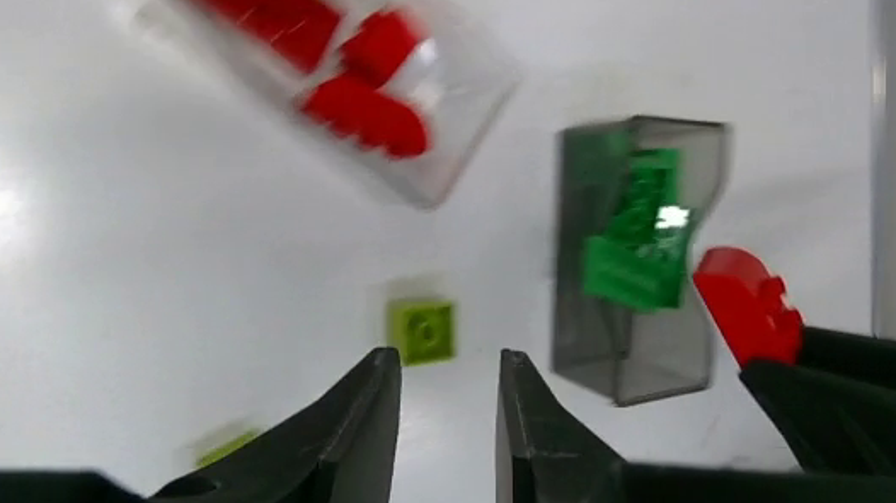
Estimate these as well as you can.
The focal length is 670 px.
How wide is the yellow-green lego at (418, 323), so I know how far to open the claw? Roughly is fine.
~4cm
